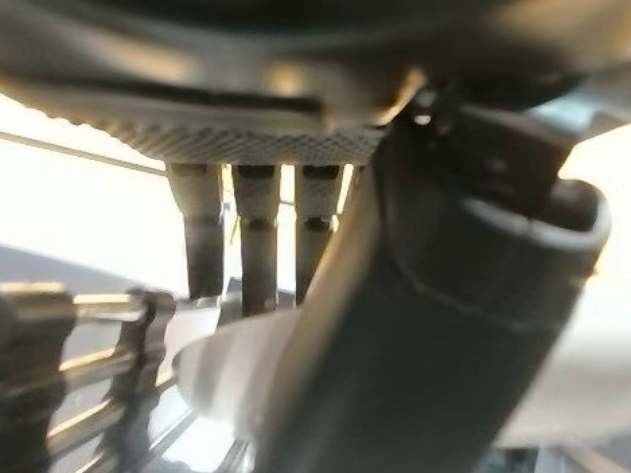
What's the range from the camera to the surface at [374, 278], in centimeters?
6.1 cm.
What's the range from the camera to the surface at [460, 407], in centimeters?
6.5 cm.
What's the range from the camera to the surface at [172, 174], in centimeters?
11.3 cm.
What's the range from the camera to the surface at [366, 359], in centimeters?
6.3 cm.
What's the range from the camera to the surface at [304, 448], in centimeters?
7.1 cm.
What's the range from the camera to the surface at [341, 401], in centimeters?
6.6 cm.
